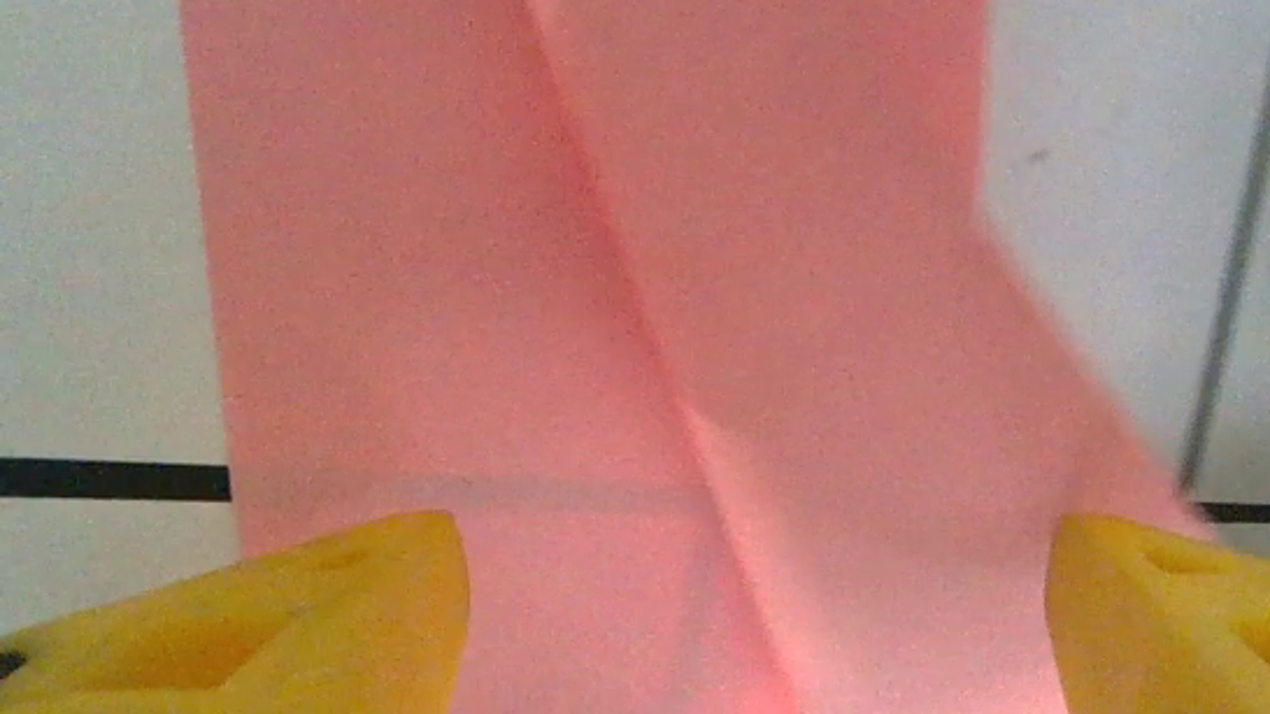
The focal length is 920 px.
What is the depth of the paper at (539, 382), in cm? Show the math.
Real size ≈ 10.1 cm
Edge pixels: (235, 499), (971, 217)
Size in pixels = √((971 - 235)² + (499 - 217)²) = 788 px
Distance from the camera = focal length × real size / size in pixels = 920 × 10.1 / 788 = 11.8 cm
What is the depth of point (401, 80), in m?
0.100
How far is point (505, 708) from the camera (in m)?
0.115
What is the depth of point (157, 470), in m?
0.094
